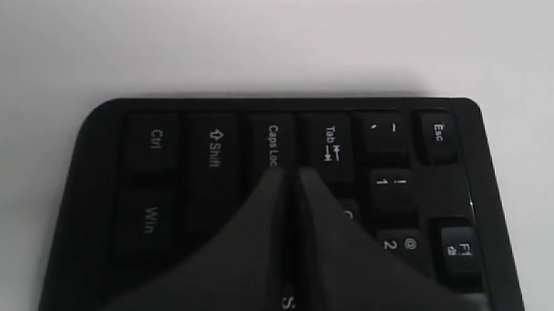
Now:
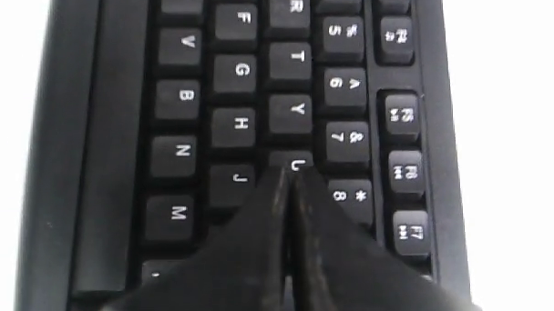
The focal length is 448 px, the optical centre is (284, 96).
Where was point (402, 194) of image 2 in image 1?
moved
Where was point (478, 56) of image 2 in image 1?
out of view
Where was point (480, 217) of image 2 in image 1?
out of view
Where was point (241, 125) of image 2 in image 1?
out of view
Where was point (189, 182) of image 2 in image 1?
out of view
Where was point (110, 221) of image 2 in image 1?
out of view
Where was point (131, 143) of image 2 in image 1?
out of view
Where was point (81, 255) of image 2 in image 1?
out of view
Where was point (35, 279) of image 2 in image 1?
out of view
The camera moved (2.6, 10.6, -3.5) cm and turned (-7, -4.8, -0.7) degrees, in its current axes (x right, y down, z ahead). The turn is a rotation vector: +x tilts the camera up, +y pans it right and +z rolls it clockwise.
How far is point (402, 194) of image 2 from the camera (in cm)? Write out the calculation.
In image 1: it moved, so can't triangulate
Estimated depth: about 14.4 cm
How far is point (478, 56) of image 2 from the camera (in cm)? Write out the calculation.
In image 1: out of view, so can't triangulate
Estimated depth: about 18.0 cm
